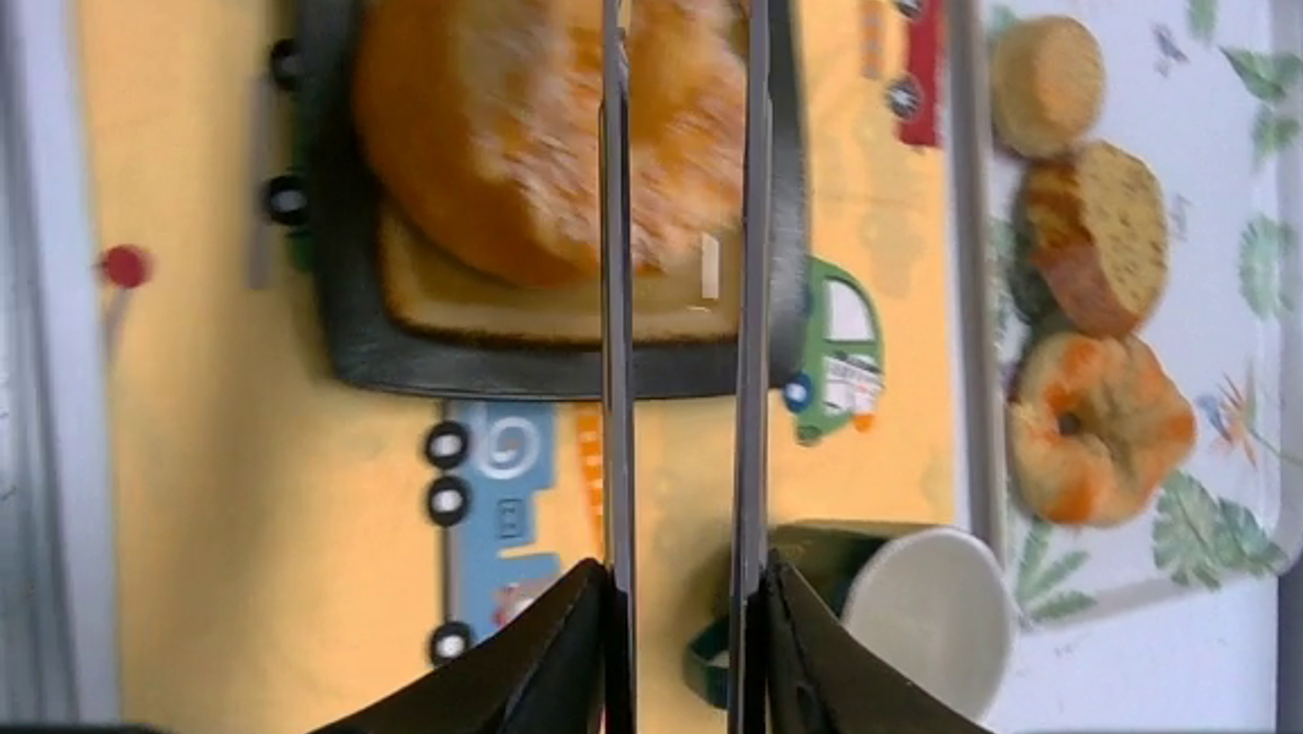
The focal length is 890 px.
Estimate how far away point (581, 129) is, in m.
0.267
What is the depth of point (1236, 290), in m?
0.578
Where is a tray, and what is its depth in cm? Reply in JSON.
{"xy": [1191, 7], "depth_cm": 54.7}
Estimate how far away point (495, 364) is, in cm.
32.7
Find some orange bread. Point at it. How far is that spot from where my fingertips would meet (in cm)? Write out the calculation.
Where the fingertips would meet: pixel (685, 581), depth: about 14.9 cm
Orange bread: pixel (1100, 425), depth: about 47.5 cm
Ahead = object depth - fingertip depth = 47.5 - 14.9 = 32.6 cm
Right of the fingertips: about 21.0 cm
Down from the fingertips: about -4.8 cm
Total distance = sqrt(ahead^2 + right^2 + down^2) = sqrt(32.6^2 + 21.0^2 + (-4.8)^2) = 39.1 cm
